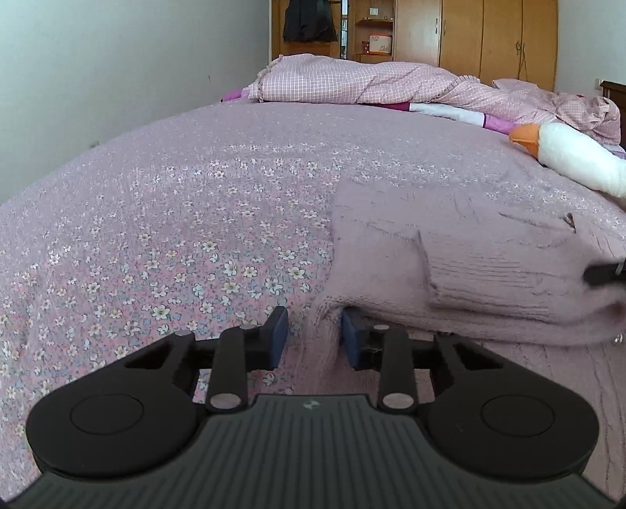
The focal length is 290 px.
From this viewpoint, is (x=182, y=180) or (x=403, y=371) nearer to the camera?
(x=403, y=371)

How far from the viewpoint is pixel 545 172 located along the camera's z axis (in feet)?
1.520

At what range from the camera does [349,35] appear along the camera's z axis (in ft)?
8.454

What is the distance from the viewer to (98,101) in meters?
1.230

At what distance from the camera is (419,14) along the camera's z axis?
6.225ft

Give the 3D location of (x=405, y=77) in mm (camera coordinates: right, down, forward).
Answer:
(335, -614, 909)

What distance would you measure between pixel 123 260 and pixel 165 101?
2.135 m

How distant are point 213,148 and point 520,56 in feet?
9.567

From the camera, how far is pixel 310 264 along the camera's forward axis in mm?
205

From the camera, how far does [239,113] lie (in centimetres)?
71.4

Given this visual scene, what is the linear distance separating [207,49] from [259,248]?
2.631 m

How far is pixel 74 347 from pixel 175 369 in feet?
0.434

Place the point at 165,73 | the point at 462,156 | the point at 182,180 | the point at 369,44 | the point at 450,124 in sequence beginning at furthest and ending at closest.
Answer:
the point at 369,44 → the point at 165,73 → the point at 450,124 → the point at 462,156 → the point at 182,180

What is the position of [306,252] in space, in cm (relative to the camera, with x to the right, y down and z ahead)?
(-0.6, 0.6, 21.7)

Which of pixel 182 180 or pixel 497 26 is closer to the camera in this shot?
pixel 182 180

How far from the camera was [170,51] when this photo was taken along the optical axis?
5.384 ft

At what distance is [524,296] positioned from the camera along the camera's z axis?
159 mm

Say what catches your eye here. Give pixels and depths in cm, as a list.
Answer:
- pale pink knit garment (489, 266): 18.7 cm
- pink checked quilt (351, 78): 89.4 cm
- pink floral sheet (195, 215): 26.1 cm
- wall (117, 58): 123.8 cm
- orange beak (527, 138): 53.5 cm
